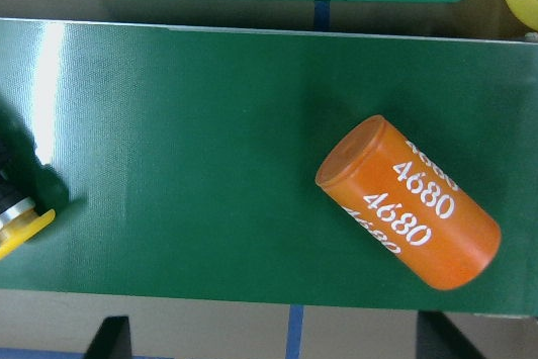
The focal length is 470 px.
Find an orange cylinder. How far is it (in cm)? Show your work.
Location: (382, 180)
Endpoints: (340, 142), (481, 271)
Span in pixels = √((481 − 340)² + (271 − 142)²) = 191 px
Real span ≈ 8.7 cm
Depth = focal length × real span ÷ span in pixels = 470 × 8.7 ÷ 191 = 21.4 cm
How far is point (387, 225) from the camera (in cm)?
21.2
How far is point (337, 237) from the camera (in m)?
0.259
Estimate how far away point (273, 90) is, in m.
0.246
